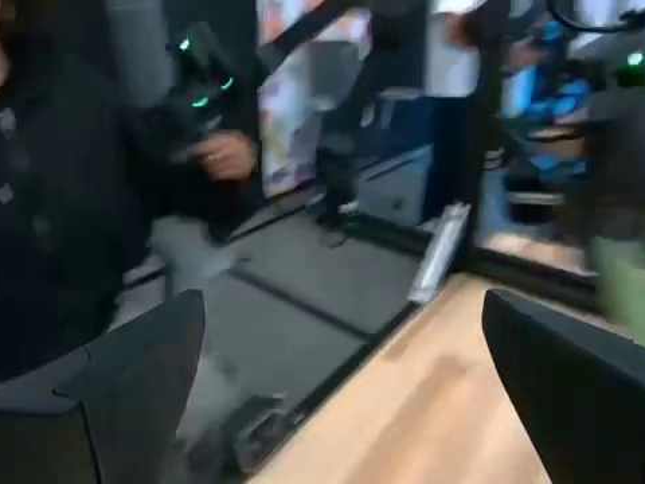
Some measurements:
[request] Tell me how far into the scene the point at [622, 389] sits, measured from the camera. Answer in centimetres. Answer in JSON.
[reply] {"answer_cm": 6.8}
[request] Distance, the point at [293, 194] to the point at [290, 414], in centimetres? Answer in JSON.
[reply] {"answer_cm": 269.9}
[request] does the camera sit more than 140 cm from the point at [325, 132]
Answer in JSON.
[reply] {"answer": false}
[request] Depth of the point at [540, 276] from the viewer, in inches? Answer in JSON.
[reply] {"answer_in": 25.2}
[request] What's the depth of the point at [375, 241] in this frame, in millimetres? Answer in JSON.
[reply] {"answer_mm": 756}
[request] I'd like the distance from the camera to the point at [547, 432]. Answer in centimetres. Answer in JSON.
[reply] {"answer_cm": 8.6}
